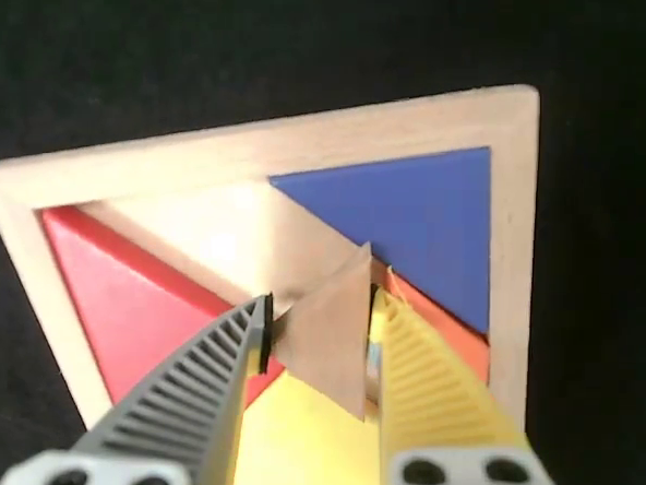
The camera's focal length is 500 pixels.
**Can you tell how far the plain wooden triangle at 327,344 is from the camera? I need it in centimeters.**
12 cm.

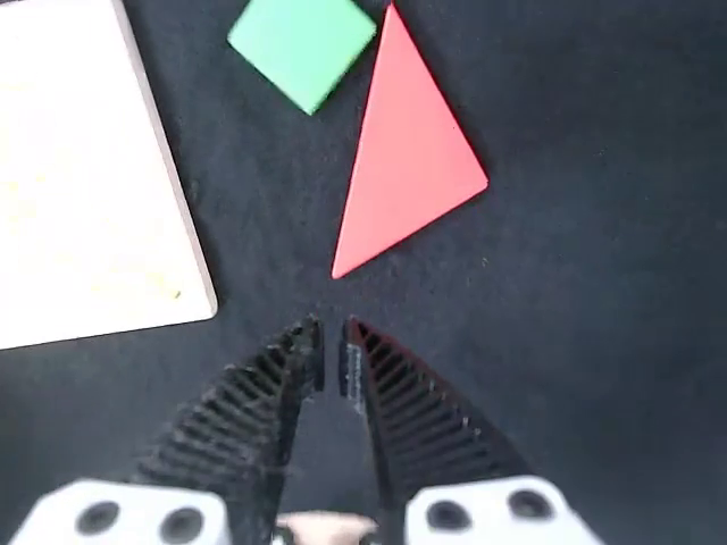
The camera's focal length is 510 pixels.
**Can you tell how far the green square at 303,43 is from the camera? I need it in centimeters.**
17 cm.

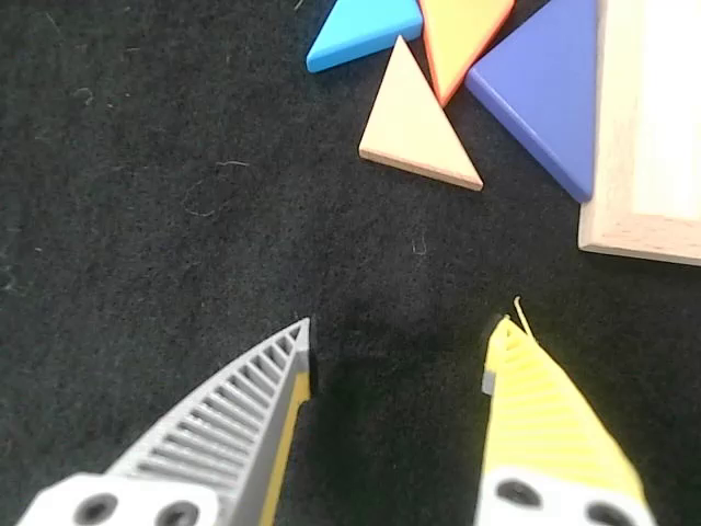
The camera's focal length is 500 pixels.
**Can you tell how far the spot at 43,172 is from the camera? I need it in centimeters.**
15 cm.

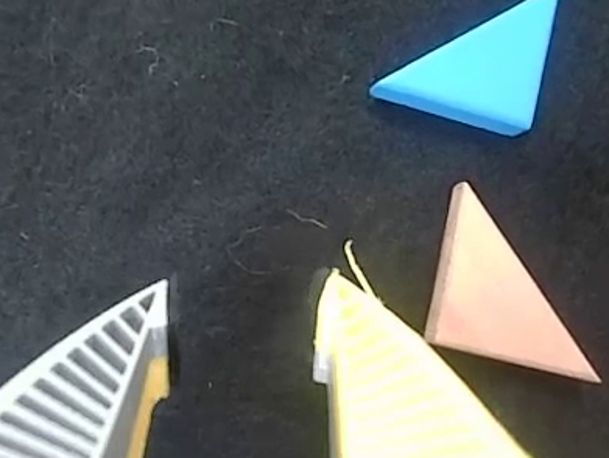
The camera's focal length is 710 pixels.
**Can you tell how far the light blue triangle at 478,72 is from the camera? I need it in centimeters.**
16 cm.

